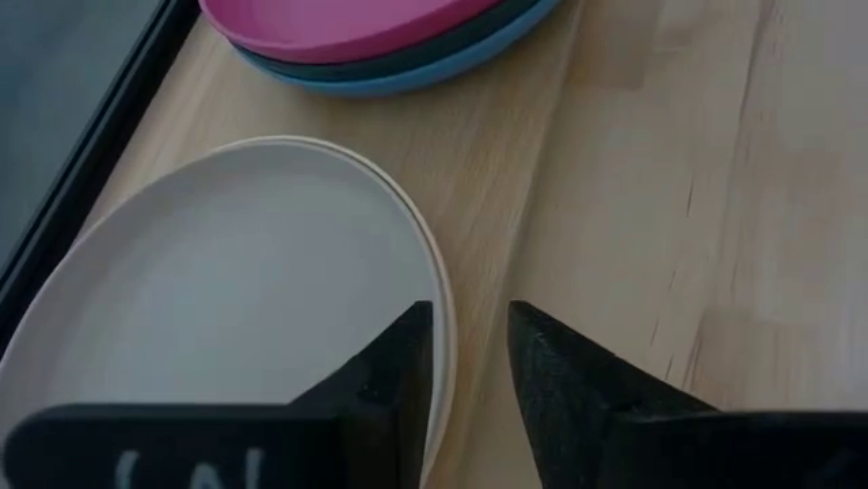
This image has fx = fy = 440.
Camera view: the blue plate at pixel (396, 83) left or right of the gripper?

Left.

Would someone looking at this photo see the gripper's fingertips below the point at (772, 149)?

Yes.

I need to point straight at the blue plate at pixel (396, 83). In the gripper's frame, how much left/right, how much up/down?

Left: 3 centimetres, up: 6 centimetres.

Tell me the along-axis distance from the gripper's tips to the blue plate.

10 centimetres.

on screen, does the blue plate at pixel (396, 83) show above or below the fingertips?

Above.

